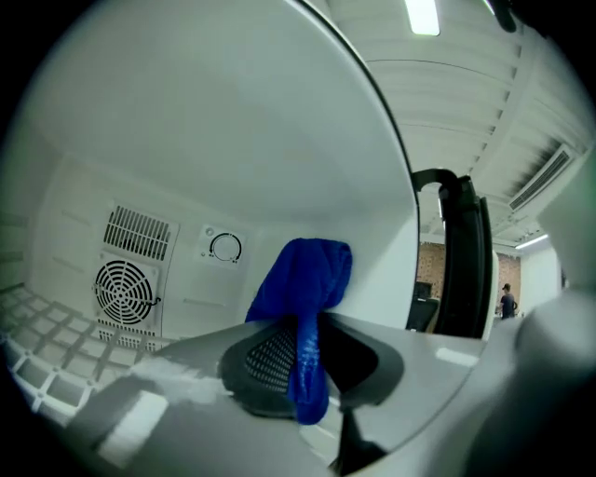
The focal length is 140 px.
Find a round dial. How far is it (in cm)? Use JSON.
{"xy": [224, 246], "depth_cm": 18.8}
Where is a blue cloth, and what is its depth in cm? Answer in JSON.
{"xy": [307, 276], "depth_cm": 10.7}
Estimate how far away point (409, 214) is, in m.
0.083
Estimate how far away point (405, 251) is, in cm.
8.2
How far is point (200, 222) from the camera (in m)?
0.165
